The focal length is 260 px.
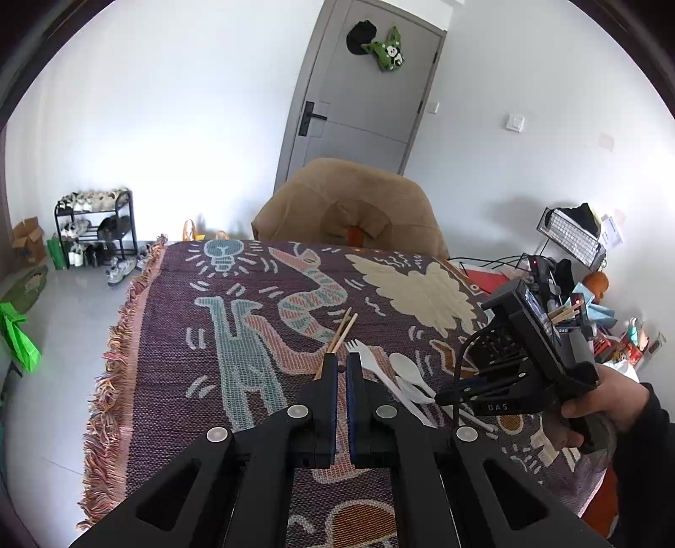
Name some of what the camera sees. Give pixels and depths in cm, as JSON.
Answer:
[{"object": "tan covered chair", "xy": [349, 207], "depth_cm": 73.7}]

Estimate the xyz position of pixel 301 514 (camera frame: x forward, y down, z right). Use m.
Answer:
(0.160, 0.188, -0.033)

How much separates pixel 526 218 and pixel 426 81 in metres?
1.257

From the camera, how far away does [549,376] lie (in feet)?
0.497

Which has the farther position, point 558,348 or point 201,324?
point 201,324

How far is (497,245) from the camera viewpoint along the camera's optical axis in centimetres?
102.3

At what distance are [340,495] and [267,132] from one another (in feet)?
5.548

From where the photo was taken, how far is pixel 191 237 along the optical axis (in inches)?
51.38

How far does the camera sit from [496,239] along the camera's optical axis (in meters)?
1.024

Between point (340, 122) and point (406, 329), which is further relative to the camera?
point (340, 122)

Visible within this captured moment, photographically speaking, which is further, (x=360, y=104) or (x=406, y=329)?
(x=360, y=104)

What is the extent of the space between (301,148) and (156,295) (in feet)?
4.817

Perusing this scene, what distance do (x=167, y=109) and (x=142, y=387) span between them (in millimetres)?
1661

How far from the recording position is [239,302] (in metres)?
0.352

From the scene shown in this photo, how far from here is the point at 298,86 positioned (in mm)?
1174

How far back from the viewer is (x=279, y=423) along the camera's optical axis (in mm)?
70

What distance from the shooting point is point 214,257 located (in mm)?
422

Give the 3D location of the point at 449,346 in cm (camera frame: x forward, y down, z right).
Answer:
(38.9, 8.6, 17.9)
